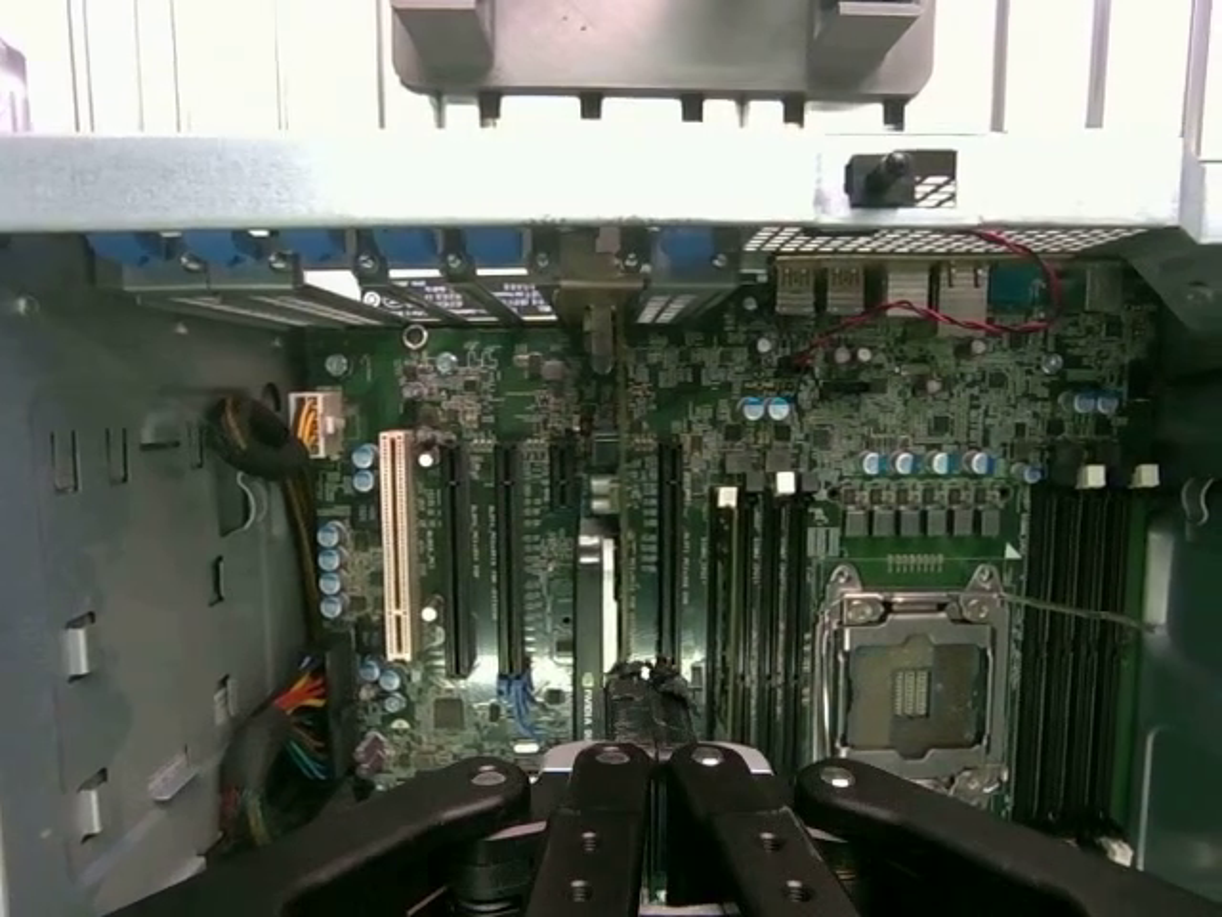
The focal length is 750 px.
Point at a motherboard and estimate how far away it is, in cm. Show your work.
Position in the image: (757, 514)
Endpoints: (319, 576), (1031, 538)
Apparent size = sqrt((1031 - 319)^2 + (576 - 538)^2) = 713 px
Physical size: about 27.3 cm
Depth = focal length * physical size / apparent size = 750 * 27.3 / 713 = 28.7 cm
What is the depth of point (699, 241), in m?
0.162
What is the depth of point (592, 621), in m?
0.219
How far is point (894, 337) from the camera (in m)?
0.281
